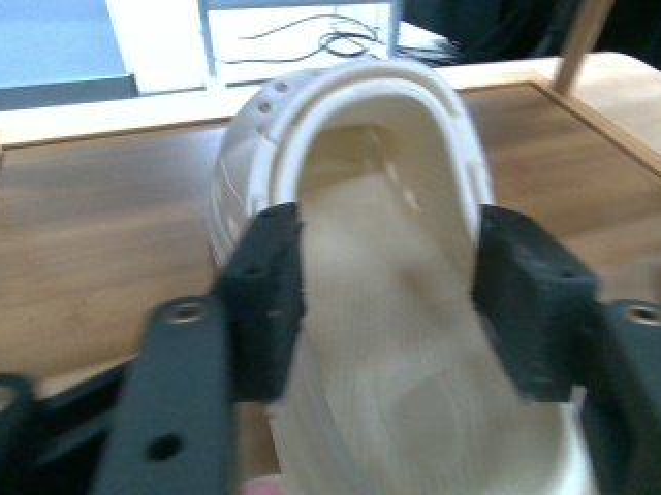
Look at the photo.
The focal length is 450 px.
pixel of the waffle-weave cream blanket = No waffle-weave cream blanket visible.
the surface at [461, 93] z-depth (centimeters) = 38.6
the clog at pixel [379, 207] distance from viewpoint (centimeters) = 25.1
